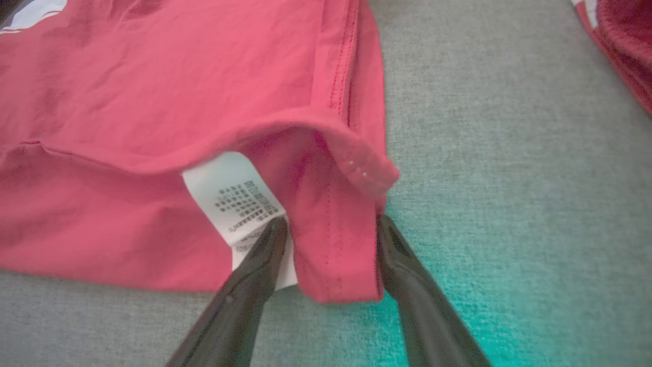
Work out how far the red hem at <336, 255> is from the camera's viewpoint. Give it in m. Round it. About 0.09 metres.
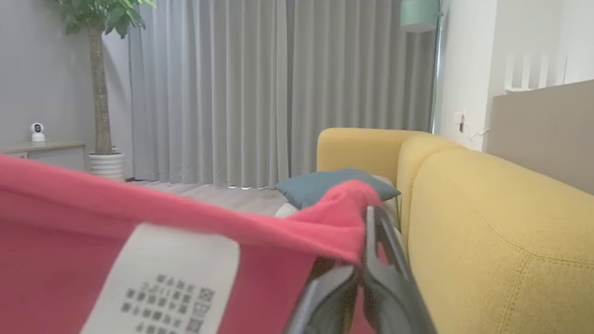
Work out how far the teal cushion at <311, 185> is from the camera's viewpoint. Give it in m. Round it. About 1.79 metres.
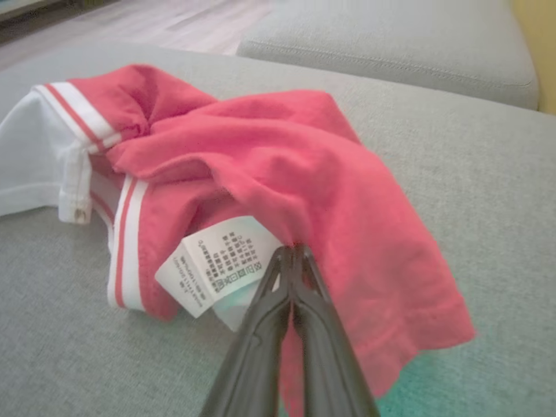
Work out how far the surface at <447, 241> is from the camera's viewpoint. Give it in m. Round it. About 0.17 metres.
